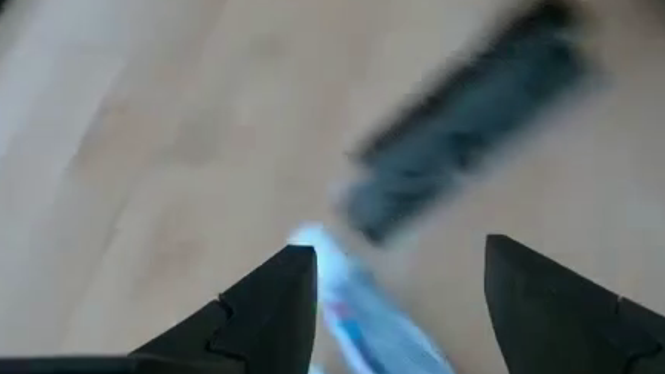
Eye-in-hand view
The camera depth at pixel (215, 120) is 252 mm.
The distance from the camera to pixel (239, 54) exceeds that to the white-and-blue tube at (379, 344) by 75 mm.
From where the picture was taken, the dark tube at (472, 115) is about 215 mm away.
The estimated depth of pixel (564, 272) from the camera is 85 mm.
In camera coordinates, pixel (62, 143) has a depth of 273 mm.
Depth-wise, pixel (124, 186) exceeds pixel (636, 132) by 55 mm.
The distance between the camera and pixel (55, 209) comes out to 259 mm.
